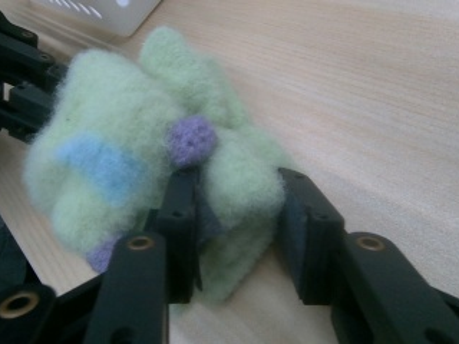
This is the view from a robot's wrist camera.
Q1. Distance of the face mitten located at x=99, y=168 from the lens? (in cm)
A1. Maybe 8.9 cm.

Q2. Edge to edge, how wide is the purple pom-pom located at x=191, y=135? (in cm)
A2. About 1.4 cm across.

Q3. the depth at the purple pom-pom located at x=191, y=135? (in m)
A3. About 0.090 m.

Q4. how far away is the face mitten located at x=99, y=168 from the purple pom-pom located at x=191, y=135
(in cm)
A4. That's roughly 2.8 cm.

